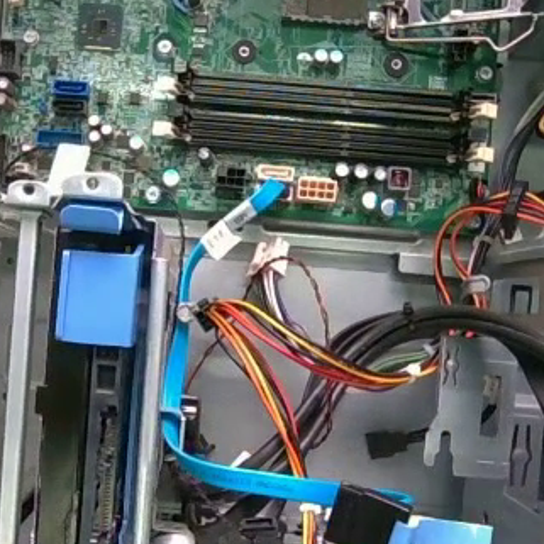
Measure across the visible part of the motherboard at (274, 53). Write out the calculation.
Actual size ~ 24.2 cm
Edges: (3, 39), (495, 65)
Size in pixels = sqrt((495 - 3)**2 + (65 - 39)**2) = 493 px
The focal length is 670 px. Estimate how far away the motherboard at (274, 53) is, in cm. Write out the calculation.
Depth = focal length * actual size / size in pixels = 670 * 24.2 / 493 = 32.9 cm
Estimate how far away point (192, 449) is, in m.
0.319
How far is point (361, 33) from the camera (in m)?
0.329
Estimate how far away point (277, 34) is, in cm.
32.9
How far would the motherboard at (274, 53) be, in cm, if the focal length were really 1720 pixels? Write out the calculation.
Depth = focal length * actual size / size in pixels = 1720 * 24.2 / 493 = 84.4 cm
